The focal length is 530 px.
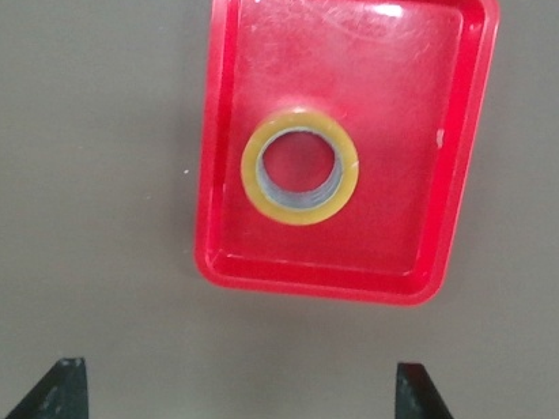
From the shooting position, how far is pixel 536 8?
1.628 feet

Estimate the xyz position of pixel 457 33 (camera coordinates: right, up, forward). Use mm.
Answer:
(174, 172, 503)

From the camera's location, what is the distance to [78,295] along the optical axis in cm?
60.1

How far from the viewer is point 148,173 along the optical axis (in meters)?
0.56

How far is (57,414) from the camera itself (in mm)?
133

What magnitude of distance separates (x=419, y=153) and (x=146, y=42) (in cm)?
29.8

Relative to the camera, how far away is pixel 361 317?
0.61m

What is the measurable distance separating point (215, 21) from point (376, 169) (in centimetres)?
22.0

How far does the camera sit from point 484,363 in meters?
0.62

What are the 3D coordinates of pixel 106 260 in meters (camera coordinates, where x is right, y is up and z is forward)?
(-0.192, -0.056, 0.587)

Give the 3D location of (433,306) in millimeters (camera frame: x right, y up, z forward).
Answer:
(174, -110, 601)

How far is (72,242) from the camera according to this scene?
0.58 metres

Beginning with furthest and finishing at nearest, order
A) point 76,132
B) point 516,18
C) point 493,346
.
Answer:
point 493,346 > point 76,132 > point 516,18

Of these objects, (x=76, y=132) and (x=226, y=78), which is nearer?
(x=226, y=78)

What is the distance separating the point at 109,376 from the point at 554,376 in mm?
528

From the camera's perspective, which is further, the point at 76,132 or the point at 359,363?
the point at 359,363

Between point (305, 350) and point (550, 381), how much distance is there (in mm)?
295

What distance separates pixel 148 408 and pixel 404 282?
1.129 feet

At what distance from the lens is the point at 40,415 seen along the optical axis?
0.12m

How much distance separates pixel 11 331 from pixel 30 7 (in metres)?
0.36

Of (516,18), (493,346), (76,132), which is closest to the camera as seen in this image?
(516,18)

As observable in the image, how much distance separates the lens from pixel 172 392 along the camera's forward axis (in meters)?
0.64
